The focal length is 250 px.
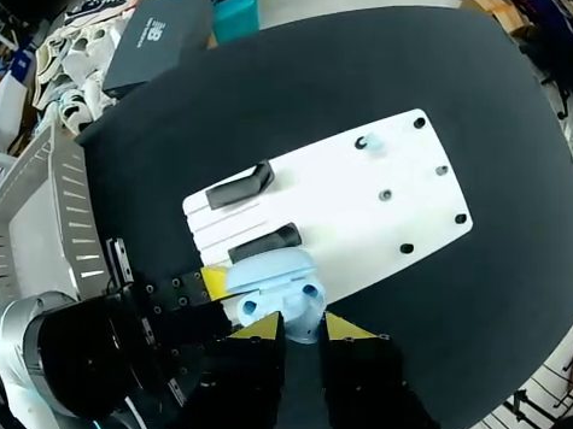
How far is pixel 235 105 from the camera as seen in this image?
27.4 cm

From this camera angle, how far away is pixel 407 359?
24.5 cm

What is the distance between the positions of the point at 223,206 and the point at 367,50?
0.888 feet

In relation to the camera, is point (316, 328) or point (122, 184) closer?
point (316, 328)

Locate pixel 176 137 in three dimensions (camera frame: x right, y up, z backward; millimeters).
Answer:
(-132, 91, -275)

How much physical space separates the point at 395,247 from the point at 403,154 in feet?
0.34

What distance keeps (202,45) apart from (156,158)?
0.45 metres

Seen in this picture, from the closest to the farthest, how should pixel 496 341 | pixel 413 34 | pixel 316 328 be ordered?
1. pixel 316 328
2. pixel 496 341
3. pixel 413 34

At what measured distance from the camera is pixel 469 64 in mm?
269

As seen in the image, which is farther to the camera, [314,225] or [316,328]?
[314,225]

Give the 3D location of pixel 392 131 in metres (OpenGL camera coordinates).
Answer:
(0.117, 0.093, -0.256)

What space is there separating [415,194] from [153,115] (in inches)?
13.03

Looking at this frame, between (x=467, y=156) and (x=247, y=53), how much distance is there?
1.023ft

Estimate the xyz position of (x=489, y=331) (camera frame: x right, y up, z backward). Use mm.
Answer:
(278, -164, -241)

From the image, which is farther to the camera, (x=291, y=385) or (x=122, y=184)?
(x=122, y=184)

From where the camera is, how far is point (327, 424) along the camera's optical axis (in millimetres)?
240

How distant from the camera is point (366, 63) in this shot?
0.27 metres

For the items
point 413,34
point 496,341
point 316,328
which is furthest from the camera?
point 413,34

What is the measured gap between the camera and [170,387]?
0.439 feet

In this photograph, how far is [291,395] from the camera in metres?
0.25

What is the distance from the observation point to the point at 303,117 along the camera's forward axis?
0.27 m

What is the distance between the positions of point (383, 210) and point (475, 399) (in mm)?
352

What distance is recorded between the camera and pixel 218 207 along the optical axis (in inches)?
9.22
